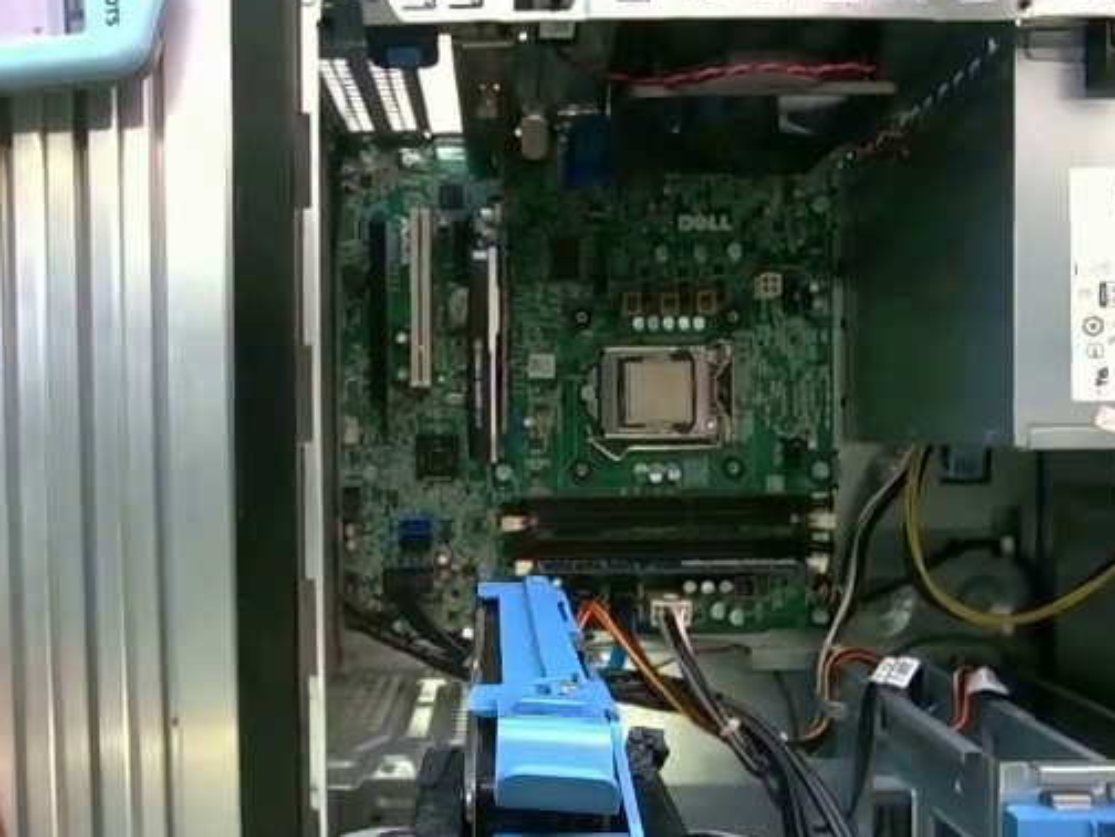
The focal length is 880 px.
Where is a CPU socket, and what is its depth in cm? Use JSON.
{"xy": [660, 395], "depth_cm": 42.7}
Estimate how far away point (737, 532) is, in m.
0.428
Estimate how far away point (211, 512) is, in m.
0.452
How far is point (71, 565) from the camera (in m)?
0.455
